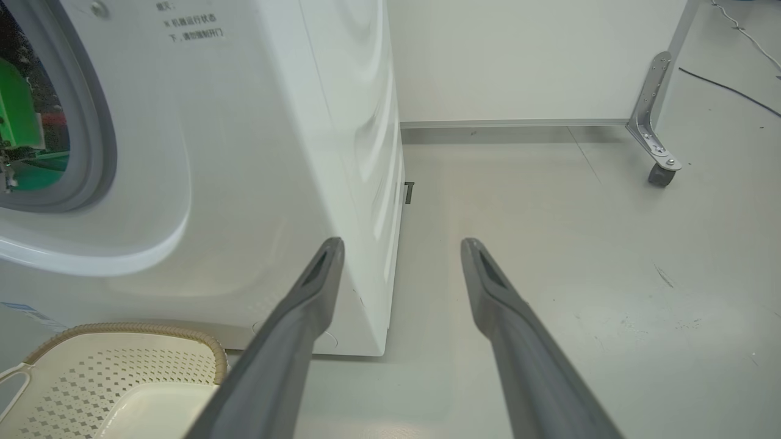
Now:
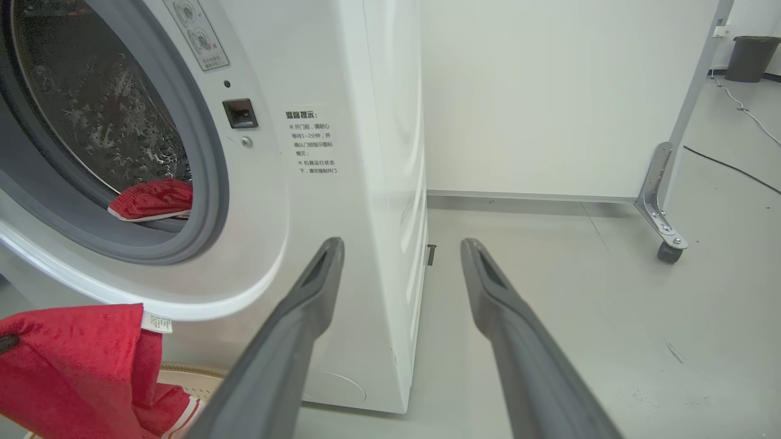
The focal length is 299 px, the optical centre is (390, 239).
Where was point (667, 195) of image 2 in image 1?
[660, 116]
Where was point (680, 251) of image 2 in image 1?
[672, 173]
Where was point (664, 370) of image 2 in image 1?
[653, 296]
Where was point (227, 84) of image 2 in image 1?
out of view
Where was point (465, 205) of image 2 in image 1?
[444, 138]
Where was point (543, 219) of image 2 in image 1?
[528, 149]
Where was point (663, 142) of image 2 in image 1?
[661, 52]
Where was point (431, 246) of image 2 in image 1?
[408, 184]
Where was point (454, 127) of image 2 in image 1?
[427, 40]
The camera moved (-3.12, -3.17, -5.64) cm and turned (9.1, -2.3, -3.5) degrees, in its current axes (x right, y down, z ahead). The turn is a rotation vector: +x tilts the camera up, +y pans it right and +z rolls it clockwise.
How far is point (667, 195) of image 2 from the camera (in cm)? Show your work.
In image 1: (660, 116)
Lens distortion: too large to triangulate
Depth by eye ≈ 74.4 cm
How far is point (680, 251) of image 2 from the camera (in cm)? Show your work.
In image 1: (672, 173)
Lens distortion: too large to triangulate
Depth by eye ≈ 63.2 cm
